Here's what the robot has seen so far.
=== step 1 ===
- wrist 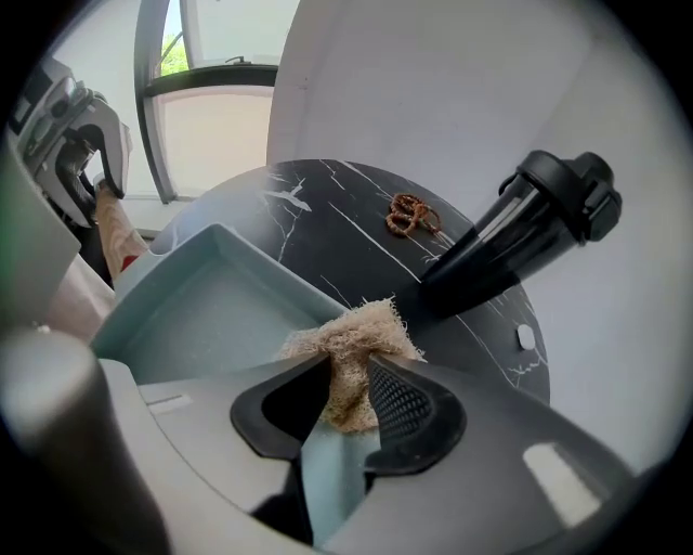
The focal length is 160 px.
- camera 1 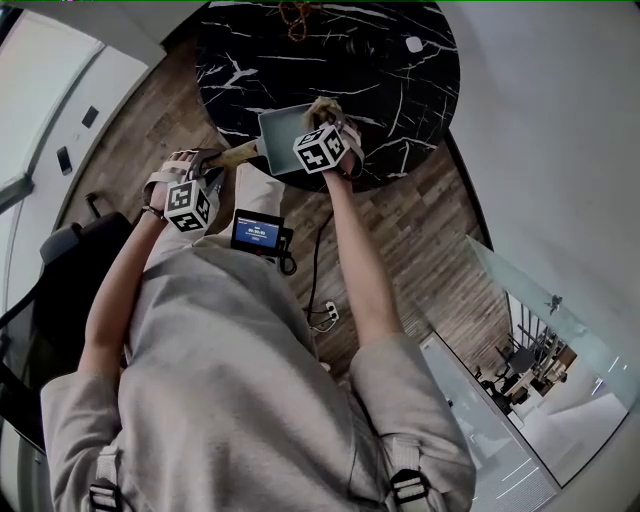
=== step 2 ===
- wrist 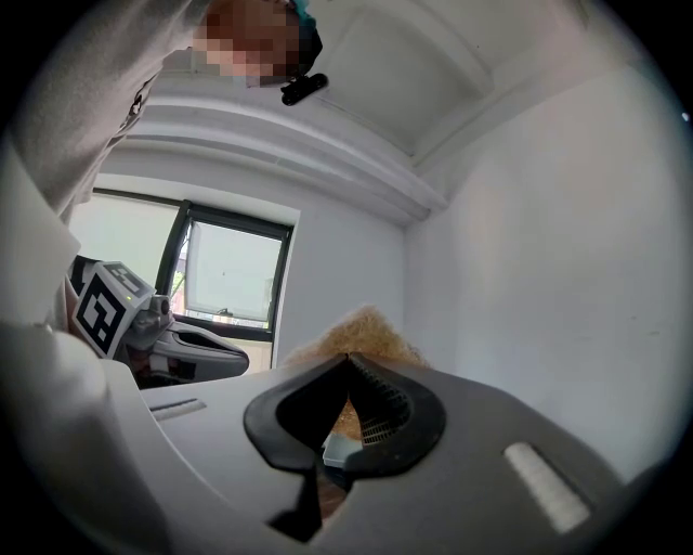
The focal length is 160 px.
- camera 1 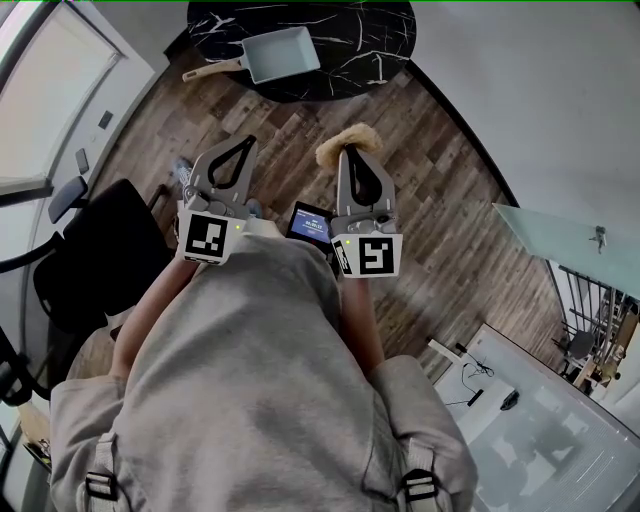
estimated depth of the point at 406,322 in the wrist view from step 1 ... 166 mm
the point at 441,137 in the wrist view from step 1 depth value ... 476 mm
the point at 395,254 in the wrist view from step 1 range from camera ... 219 mm
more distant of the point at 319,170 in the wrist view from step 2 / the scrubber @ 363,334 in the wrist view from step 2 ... the point at 319,170 in the wrist view from step 2
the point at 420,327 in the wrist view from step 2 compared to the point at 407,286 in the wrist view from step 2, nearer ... the point at 420,327 in the wrist view from step 2
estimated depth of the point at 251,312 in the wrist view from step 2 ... 1290 mm
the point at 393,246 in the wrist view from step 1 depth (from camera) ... 228 mm
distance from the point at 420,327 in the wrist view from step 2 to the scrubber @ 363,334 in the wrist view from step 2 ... 1286 mm
